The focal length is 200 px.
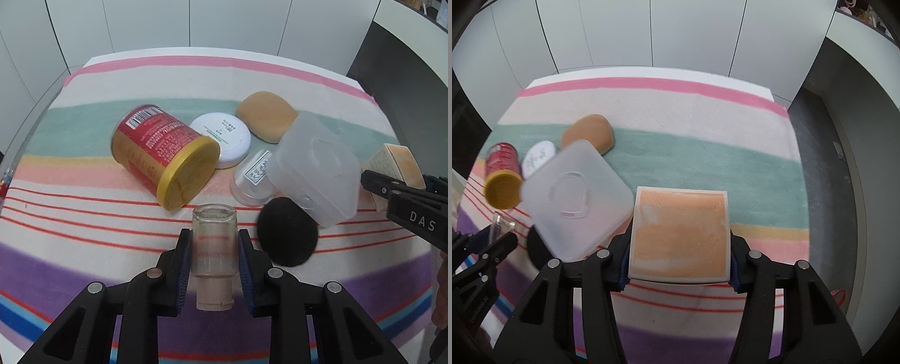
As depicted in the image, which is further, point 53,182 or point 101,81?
point 101,81

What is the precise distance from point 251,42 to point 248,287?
1.09 metres

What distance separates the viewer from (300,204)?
137 millimetres

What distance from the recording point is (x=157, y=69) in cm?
23.8

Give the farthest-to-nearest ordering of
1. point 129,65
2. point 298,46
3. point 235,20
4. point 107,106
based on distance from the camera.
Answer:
point 298,46
point 235,20
point 129,65
point 107,106

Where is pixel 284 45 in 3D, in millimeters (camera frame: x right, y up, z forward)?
(326, 712, 825)

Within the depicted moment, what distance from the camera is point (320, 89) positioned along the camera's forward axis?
259mm

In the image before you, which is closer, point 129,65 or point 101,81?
point 101,81

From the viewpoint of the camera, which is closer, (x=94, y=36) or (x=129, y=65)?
(x=129, y=65)

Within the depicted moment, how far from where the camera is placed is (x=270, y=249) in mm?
134

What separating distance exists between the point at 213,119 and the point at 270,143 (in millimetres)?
60

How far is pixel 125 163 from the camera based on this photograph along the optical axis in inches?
4.92

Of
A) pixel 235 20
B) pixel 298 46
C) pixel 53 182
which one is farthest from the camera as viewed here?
pixel 298 46

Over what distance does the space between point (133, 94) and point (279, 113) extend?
17.1cm

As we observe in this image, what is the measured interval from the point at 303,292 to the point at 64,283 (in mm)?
169

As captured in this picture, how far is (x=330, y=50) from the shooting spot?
788 mm

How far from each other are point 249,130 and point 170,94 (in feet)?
0.33

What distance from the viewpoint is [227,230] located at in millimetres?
114

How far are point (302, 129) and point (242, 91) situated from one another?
11.2 centimetres

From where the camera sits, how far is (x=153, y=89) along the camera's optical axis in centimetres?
21.5

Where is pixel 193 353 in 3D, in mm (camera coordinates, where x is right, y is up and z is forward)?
(-19, -121, 100)

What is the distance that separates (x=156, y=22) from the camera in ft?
2.40

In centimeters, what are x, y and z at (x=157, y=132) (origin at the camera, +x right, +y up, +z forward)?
(-4.1, 3.1, 11.7)
